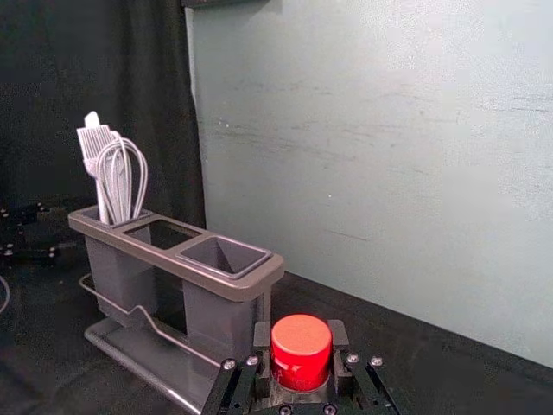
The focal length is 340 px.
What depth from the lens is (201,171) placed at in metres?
1.038

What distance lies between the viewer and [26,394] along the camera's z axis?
0.335 metres

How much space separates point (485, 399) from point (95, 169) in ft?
1.503

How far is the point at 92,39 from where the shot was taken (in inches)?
30.98

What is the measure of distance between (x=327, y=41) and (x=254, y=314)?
633 millimetres

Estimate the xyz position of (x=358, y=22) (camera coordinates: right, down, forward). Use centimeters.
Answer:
(16.3, -36.8, 67.1)

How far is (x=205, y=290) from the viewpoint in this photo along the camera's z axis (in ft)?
0.884

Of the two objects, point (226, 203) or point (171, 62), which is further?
point (226, 203)

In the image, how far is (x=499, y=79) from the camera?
22.48 inches

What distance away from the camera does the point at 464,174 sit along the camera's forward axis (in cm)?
64.2

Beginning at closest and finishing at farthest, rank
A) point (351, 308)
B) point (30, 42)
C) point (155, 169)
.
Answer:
point (351, 308)
point (30, 42)
point (155, 169)

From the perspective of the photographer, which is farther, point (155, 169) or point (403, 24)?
point (155, 169)

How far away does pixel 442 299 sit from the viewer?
2.402 feet

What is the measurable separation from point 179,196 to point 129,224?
2.333 feet

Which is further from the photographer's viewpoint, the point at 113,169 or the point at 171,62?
the point at 171,62

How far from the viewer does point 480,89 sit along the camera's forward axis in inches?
23.23

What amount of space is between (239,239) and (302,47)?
555mm

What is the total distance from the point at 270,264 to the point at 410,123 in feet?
1.734

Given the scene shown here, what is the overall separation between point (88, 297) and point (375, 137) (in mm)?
600

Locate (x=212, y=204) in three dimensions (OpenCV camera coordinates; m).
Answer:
(-0.194, -0.012, 1.052)

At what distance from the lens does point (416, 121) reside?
2.176 ft

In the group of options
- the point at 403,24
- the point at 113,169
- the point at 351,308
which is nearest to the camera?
the point at 113,169

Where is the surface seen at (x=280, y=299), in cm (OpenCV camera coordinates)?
(0.7, 13.4, 50.0)
